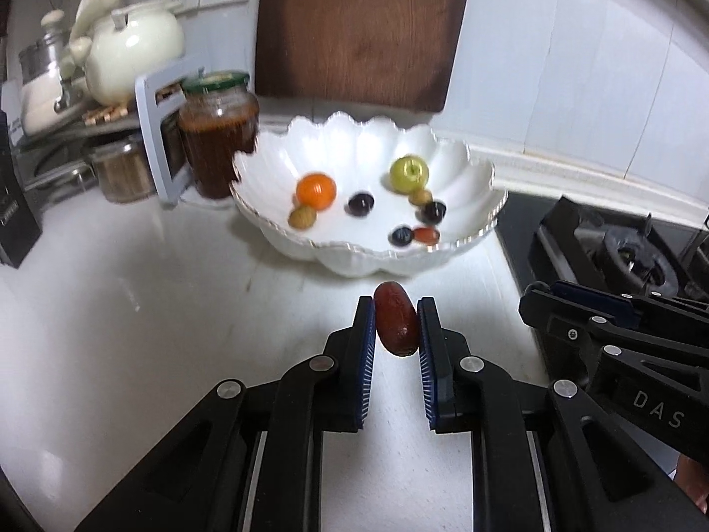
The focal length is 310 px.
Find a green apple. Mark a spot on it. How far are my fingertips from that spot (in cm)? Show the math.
Where the fingertips would meet: pixel (395, 307), depth ≈ 13.1 cm
Green apple: pixel (409, 175), depth ≈ 35.4 cm
Forward = object depth − fingertip depth = 35.4 − 13.1 = 22.3 cm
Right of the fingertips ≈ 1.5 cm
Down from the fingertips ≈ -9.5 cm
Total distance = √(forward² + right² + down²) = √(22.3² + 1.5² + (-9.5)²) = 24.3 cm
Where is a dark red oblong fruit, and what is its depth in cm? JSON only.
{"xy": [395, 312], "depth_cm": 11.6}
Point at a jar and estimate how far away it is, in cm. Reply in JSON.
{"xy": [217, 119], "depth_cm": 27.3}
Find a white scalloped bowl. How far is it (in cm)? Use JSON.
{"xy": [342, 148], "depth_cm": 40.7}
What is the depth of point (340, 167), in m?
0.400
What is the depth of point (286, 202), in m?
0.324
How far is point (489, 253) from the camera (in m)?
0.326
